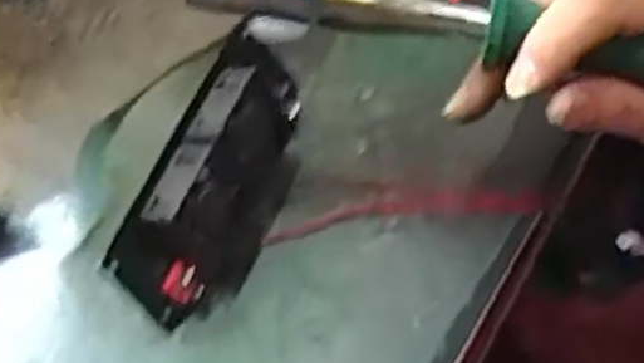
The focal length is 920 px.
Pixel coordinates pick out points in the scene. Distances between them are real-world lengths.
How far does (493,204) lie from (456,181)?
2.1 cm

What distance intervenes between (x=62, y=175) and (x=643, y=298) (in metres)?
0.340

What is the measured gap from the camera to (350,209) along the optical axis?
0.436m

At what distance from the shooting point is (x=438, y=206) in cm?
43.5

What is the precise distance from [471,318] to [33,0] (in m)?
0.274

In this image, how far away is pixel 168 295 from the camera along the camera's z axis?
394 mm

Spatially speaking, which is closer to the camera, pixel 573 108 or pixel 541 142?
pixel 573 108

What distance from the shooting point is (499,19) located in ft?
1.141

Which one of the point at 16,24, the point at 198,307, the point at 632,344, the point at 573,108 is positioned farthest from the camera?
the point at 632,344

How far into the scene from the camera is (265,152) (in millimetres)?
426

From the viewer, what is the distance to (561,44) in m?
0.332

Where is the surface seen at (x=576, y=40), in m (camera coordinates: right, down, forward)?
(0.092, -0.051, 0.331)

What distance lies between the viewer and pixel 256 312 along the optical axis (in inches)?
16.00

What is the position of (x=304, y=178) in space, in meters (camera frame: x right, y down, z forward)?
(-0.009, -0.001, 0.446)

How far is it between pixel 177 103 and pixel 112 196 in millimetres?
68

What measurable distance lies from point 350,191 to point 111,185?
120 mm

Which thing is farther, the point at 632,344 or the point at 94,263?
the point at 632,344

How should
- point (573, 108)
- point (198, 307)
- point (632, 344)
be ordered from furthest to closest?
point (632, 344)
point (198, 307)
point (573, 108)

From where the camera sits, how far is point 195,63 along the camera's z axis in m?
0.498

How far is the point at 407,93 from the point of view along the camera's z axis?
0.463 metres

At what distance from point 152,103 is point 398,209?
14.2cm

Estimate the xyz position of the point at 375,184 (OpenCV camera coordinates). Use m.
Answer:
(0.026, 0.001, 0.442)

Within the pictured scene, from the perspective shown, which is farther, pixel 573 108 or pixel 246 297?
pixel 246 297
